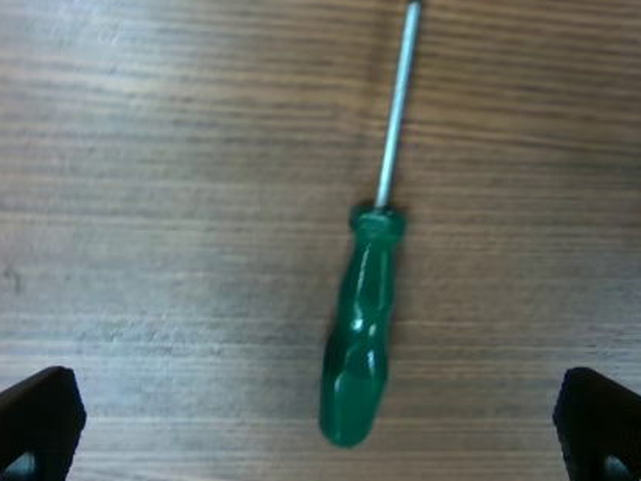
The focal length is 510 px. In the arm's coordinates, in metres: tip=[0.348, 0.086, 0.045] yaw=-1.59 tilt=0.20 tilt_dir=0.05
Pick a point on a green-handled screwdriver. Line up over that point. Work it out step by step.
Green-handled screwdriver: pixel (355, 365)
Going straight down, the gripper lands at: (322, 277)
Offset right in the picture ≈ 0.009 m
Offset up in the picture ≈ -0.020 m
Picture right, in the arm's axes = (cos(yaw), sin(yaw)) = (cos(-1.59), sin(-1.59)) = (-0.019, -1.000)
Picture up, in the arm's axes = (-sin(yaw), cos(yaw)) = (1.000, -0.019)
Move = offset right × picture right + offset up × picture up = 0.009 × (-0.019, -1.000) + (-0.020) × (1.000, -0.019) = (-0.020, -0.009) m
Goal = tip + move = (0.348, 0.086) + (-0.020, -0.009) = (0.328, 0.077) m
Length of the move = √((-0.020)² + (-0.009)²) = 0.022 m
Already lined up (within 0.02 m)? 0.022 ≥ 0.02, so no
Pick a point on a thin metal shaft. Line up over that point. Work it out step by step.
Thin metal shaft: pixel (409, 31)
Going straight down, the gripper lands at: (322, 277)
Offset right in the picture ≈ 0.022 m
Offset up in the picture ≈ 0.069 m
Picture right, in the arm's axes = (cos(yaw), sin(yaw)) = (cos(-1.59), sin(-1.59)) = (-0.019, -1.000)
Picture up, in the arm's axes = (-sin(yaw), cos(yaw)) = (1.000, -0.019)
Move = offset right × picture right + offset up × picture up = 0.022 × (-0.019, -1.000) + 0.069 × (1.000, -0.019) = (0.069, -0.023) m
Goal = tip + move = (0.348, 0.086) + (0.069, -0.023) = (0.417, 0.063) m
Length of the move = √(0.069² + (-0.023)²) = 0.073 m
Already lined up (within 0.02 m)? 0.073 ≥ 0.02, so no
